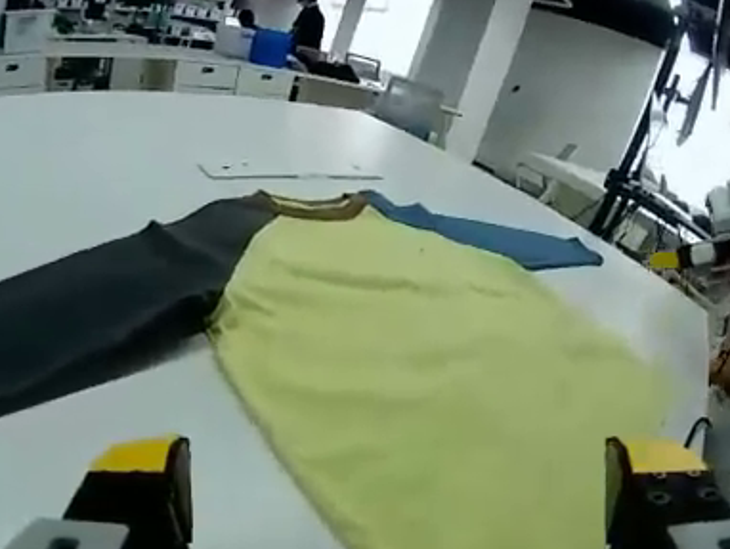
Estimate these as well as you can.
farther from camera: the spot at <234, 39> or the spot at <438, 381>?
spot at <234, 39>

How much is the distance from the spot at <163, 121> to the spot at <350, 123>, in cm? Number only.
52.6

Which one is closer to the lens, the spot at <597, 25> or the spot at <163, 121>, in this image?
spot at <163, 121>

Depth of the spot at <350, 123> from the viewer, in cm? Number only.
100.6

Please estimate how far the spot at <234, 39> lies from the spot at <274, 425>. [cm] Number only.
299.2

